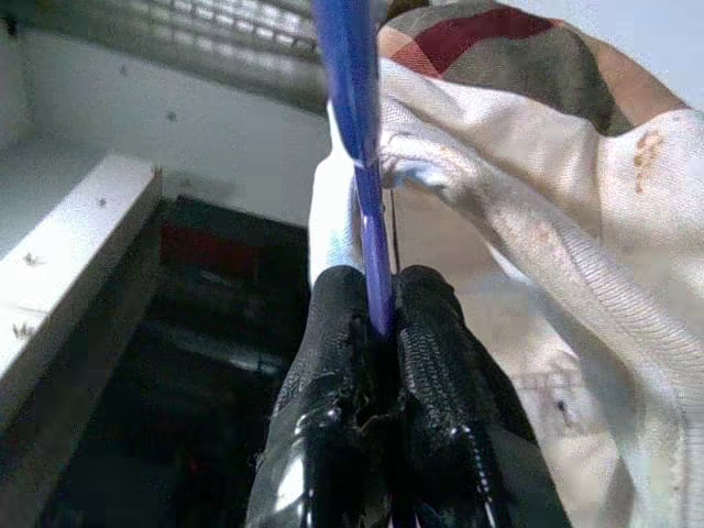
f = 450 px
point (415, 321) z distance from camera (m): 0.07
closest to lens, point (326, 256) or point (336, 294): point (336, 294)
point (387, 383) depth (m): 0.07
